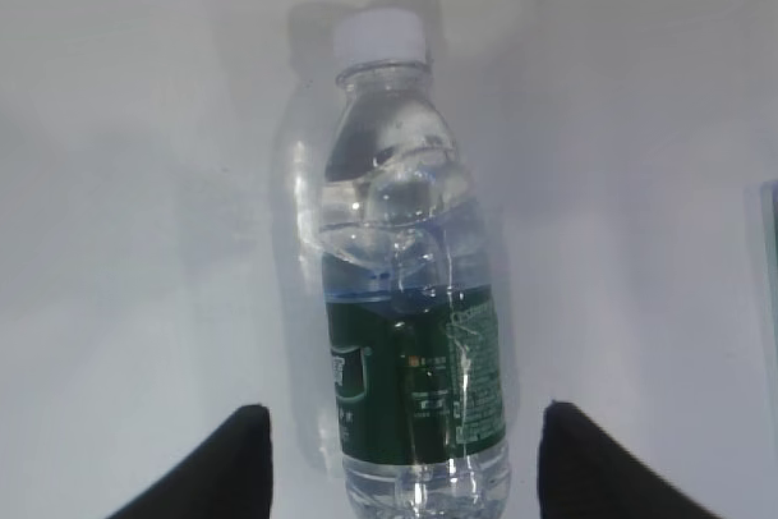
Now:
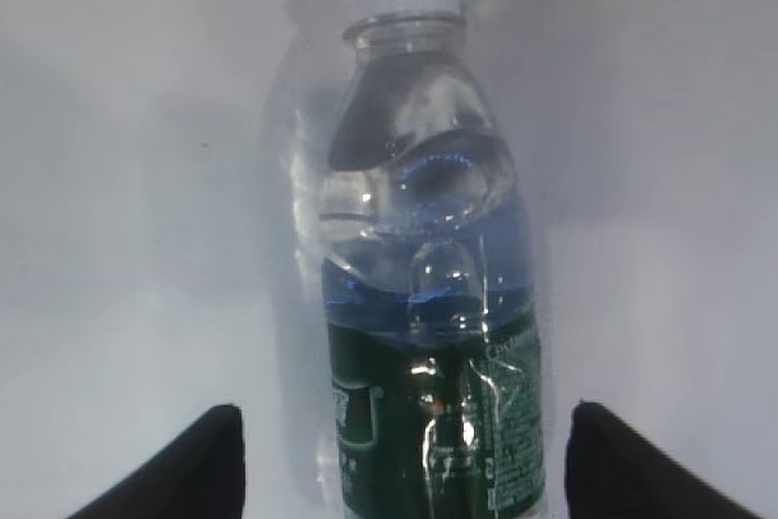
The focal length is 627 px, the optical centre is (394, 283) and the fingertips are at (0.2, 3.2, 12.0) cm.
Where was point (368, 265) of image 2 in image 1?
[358, 250]
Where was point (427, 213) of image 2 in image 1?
[402, 209]
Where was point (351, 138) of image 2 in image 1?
[343, 156]
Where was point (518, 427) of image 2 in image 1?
[478, 378]
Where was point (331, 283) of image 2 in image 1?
[329, 268]
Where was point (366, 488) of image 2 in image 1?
[359, 433]
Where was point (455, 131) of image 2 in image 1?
[424, 149]
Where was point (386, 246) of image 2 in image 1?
[371, 235]
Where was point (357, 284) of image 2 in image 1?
[349, 266]
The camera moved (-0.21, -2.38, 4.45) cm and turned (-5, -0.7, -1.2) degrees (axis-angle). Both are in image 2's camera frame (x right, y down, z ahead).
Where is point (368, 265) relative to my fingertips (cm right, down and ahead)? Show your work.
In image 1: (358, 250)
Lens distortion: small
Corrected for the turn = (358, 250) rotated by (5, 0.7, 1.2) degrees = (367, 194)
Shift in y = 194 - 265 = -71 px
Pixels from centre = 194 - 283 = -89 px
Depth = (focal length * move down - pixels from centre * move ahead) / shift = (627 * (-2.38) - (-89) * 4.45) / (-71) = (-1492.26 - (-396.05)) / (-71) = -1096.21 / (-71) = 15.4 cm
Right of the camera = (x - centre x) * depth / focal length = (368 - 394) * 15.4 / 627 = -0.6 cm
Down from the camera = (y - centre y) * depth / focal length = (265 - 283) * 15.4 / 627 = -0.4 cm
Offset = (right, down, depth) - fingertips = (-0.6, -0.4, 15.4) - (0.2, 3.2, 12.0) = (-0.8, -3.6, 3.4) cm
Is that point where the fingertips would close? no
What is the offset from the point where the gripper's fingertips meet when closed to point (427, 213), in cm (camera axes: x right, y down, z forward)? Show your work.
In image 1: (402, 209)
Lens distortion: small
Corrected for the turn = (402, 209) rotated by (5, 0.7, 1.2) degrees = (412, 153)
Shift in y = 153 - 213 = -60 px
Pixels from centre = 153 - 283 = -130 px
Depth = (focal length * move down - pixels from centre * move ahead) / shift = (627 * (-2.38) - (-130) * 4.45) / (-60) = (-1492.26 - (-578.5)) / (-60) = -913.76 / (-60) = 15.2 cm
Right of the camera = (x - centre x) * depth / focal length = (427 - 394) * 15.2 / 627 = 0.8 cm
Down from the camera = (y - centre y) * depth / focal length = (213 - 283) * 15.2 / 627 = -1.7 cm
Offset = (right, down, depth) - fingertips = (0.8, -1.7, 15.2) - (0.2, 3.2, 12.0) = (0.6, -4.9, 3.2) cm
Is that point where the fingertips would close? no
